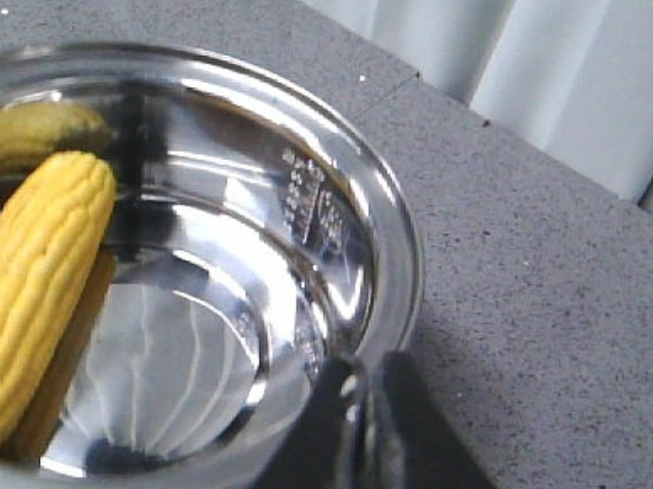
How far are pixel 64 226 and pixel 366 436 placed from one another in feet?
0.963

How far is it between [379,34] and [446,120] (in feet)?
0.317

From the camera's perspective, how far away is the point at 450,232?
0.550 metres

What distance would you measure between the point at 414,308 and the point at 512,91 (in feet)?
1.142

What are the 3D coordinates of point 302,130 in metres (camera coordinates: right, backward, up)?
(-0.012, -0.394, 0.055)

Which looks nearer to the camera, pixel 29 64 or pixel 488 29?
pixel 29 64

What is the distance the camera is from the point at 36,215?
365 millimetres

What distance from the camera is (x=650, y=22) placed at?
1.656 ft

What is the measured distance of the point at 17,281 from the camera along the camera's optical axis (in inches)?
13.29

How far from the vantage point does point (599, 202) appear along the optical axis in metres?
0.600

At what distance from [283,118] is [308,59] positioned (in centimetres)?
27.3

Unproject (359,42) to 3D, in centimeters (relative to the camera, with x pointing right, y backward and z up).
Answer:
(2.8, -68.9, 17.1)

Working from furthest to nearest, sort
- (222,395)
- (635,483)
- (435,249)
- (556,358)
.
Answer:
1. (435,249)
2. (556,358)
3. (635,483)
4. (222,395)

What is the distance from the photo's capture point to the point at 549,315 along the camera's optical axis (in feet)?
1.690

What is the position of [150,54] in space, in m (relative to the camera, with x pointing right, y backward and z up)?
(-0.085, -0.401, 0.093)

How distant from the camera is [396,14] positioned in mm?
645

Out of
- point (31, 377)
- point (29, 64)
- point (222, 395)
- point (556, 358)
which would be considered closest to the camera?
point (31, 377)

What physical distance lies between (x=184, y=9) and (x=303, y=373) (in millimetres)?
384

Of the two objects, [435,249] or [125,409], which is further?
[435,249]

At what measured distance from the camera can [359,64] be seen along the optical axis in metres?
0.665

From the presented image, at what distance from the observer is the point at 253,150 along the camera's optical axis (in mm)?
414

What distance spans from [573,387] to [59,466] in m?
0.280

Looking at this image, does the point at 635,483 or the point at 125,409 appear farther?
the point at 635,483
